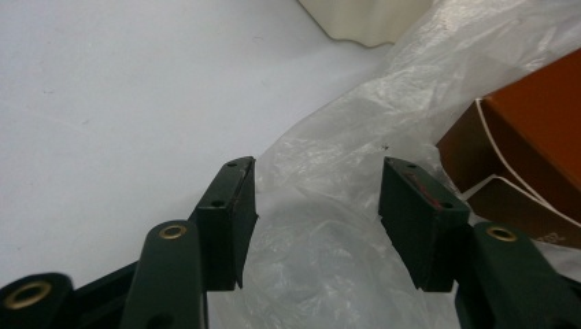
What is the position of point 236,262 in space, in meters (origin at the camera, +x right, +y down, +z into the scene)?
(-0.014, 0.024, 0.074)

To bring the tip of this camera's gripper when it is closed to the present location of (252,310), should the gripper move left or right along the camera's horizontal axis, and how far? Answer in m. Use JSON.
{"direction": "left", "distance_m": 0.023}

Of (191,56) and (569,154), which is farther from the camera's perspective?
(191,56)

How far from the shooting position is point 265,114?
14.9 cm

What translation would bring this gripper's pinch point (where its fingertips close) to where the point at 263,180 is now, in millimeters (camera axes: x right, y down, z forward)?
(-20, -1, 1)

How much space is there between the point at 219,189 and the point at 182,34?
13.7 centimetres

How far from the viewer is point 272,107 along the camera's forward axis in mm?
151

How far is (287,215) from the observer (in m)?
0.106

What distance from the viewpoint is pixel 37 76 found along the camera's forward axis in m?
0.162

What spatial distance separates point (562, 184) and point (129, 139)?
161mm

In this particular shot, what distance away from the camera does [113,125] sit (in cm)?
14.7

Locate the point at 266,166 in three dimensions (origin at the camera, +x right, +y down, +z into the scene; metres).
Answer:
(-0.010, 0.001, 0.119)

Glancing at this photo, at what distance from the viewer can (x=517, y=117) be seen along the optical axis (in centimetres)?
8.0

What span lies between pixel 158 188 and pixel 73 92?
0.259ft

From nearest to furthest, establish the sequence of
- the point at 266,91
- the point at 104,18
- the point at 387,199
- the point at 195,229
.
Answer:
the point at 195,229
the point at 387,199
the point at 266,91
the point at 104,18

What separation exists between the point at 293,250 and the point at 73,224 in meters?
0.095

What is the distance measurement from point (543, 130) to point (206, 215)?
0.089 meters

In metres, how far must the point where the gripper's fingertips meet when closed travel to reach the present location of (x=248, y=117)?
0.056

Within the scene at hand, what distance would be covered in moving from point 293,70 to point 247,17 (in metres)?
0.054

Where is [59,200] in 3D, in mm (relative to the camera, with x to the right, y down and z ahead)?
(-100, 16, 128)

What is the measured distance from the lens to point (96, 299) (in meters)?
0.060

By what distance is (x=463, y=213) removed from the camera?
0.221ft

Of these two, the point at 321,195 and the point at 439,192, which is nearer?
the point at 439,192

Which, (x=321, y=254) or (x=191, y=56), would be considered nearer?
(x=321, y=254)

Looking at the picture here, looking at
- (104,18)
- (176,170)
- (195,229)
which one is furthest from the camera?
(104,18)

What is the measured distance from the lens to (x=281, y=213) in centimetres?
10.7

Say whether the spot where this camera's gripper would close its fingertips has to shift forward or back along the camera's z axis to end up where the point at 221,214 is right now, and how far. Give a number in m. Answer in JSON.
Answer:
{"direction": "back", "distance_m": 0.043}
